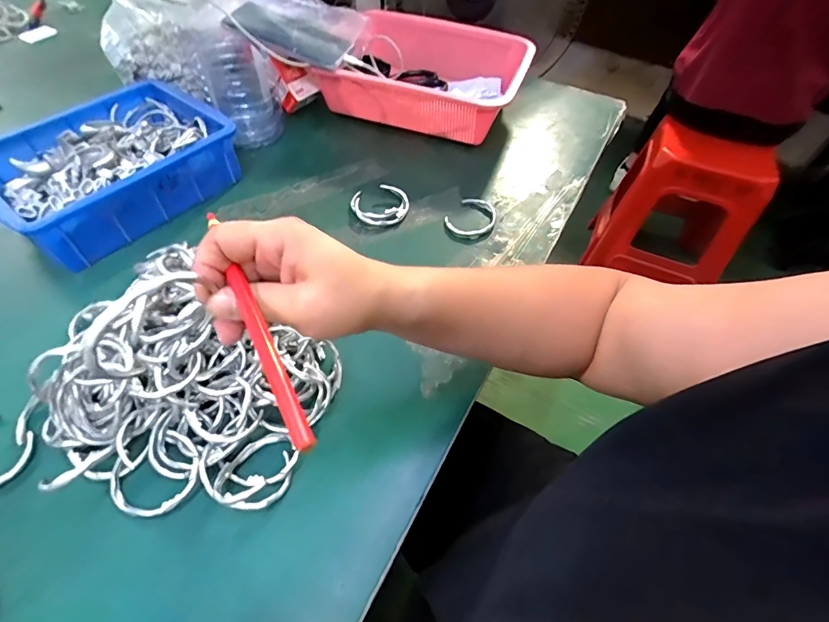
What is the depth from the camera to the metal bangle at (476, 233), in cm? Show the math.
Edge pixels: (443, 219), (496, 219)
Physical span parallel to the image plane ≈ 6.4 cm
Apparent span = 496 − 443 = 53 px
Focal length ≈ 430 px
Distance from the camera = focal length × physical span ÷ apparent span = 430 × 6.4 ÷ 53 = 51.9 cm
